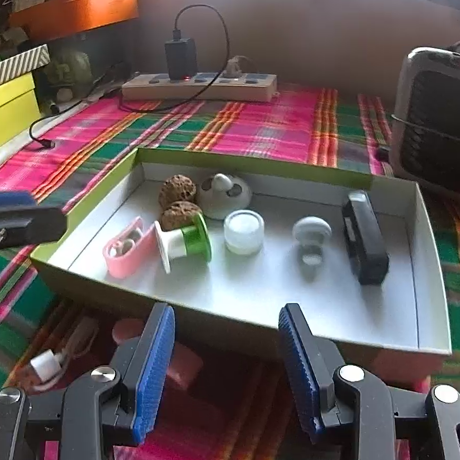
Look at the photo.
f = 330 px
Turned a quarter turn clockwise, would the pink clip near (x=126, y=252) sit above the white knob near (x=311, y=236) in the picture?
yes
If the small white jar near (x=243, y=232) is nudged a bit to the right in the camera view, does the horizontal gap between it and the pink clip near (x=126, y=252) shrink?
no
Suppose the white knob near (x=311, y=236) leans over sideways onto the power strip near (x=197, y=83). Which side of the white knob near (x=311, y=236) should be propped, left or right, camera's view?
left
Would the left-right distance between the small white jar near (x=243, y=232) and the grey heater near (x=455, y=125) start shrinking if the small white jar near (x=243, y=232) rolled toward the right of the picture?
yes
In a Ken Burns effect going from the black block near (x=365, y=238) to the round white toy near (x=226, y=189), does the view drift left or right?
left
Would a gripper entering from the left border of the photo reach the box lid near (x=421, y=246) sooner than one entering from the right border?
no
